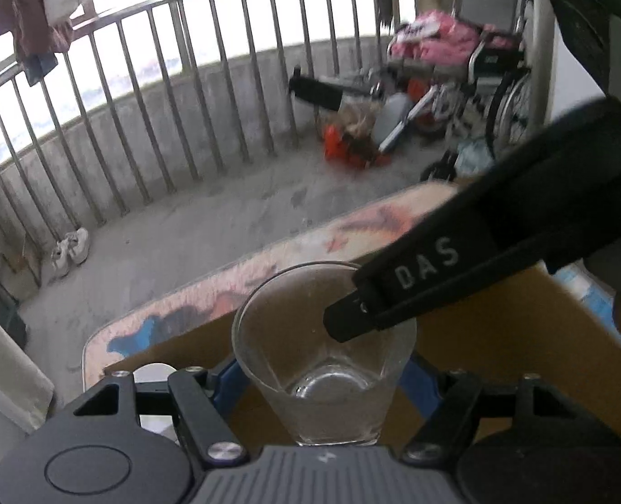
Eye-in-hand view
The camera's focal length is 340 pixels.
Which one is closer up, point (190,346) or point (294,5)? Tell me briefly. Weighing point (190,346) against point (294,5) for camera distance, the nearer is point (190,346).
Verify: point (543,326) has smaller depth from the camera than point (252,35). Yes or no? yes
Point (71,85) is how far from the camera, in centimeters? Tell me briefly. Point (71,85) sits 118.6 centimeters from the camera.
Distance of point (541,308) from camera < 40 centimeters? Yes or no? yes
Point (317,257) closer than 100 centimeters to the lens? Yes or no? yes
